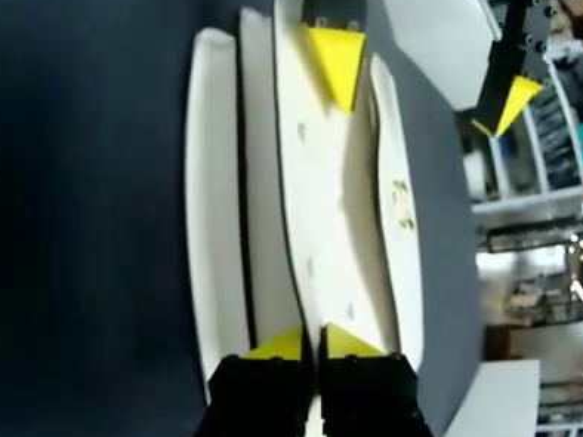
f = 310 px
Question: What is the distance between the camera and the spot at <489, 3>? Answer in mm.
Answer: 2412

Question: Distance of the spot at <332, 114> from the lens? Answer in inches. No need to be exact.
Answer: 5

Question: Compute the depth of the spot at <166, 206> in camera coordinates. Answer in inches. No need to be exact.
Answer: 5

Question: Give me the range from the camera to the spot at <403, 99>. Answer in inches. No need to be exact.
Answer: 14

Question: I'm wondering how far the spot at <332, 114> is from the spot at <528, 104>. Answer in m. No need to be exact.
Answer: 2.74

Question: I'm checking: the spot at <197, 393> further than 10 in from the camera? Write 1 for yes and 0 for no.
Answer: 0

